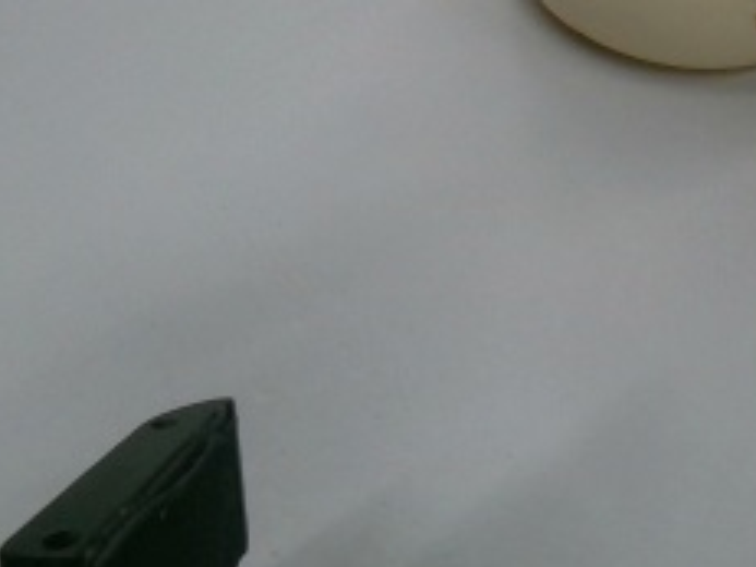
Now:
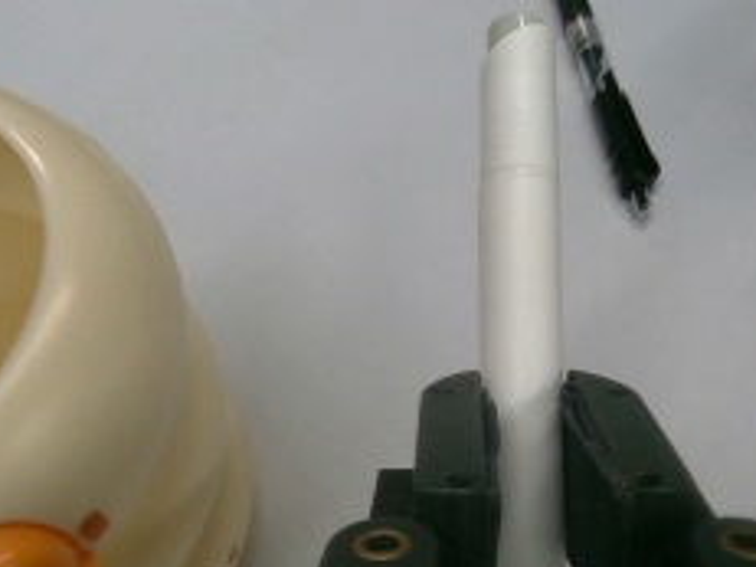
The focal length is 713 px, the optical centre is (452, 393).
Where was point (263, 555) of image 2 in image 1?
out of view
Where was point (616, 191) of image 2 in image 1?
out of view
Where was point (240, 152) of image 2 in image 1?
out of view
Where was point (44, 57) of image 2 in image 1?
out of view
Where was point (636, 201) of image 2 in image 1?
out of view
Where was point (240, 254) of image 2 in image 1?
out of view
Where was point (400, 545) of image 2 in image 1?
on the gripper
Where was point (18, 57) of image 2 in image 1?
out of view
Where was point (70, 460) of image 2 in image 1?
out of view
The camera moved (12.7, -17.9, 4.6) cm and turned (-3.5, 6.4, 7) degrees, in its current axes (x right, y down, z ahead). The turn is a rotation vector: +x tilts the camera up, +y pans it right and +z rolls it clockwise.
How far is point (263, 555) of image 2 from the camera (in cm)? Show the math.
Match in image 1: out of view, so can't triangulate
Depth by eye ≈ 17.7 cm
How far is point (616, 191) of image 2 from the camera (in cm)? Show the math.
Match in image 1: out of view, so can't triangulate
Depth by eye ≈ 24.5 cm
